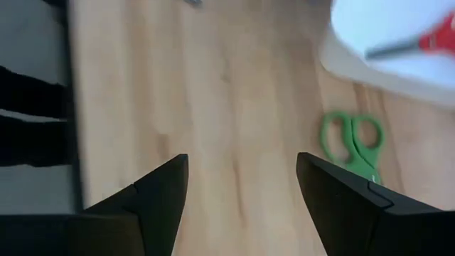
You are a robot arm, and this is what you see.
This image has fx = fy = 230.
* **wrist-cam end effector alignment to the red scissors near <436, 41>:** 178 mm right, 54 mm up
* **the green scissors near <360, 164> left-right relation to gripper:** right
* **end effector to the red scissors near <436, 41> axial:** 124 mm
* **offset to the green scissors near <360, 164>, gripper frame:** 117 mm right, 55 mm down, 97 mm forward
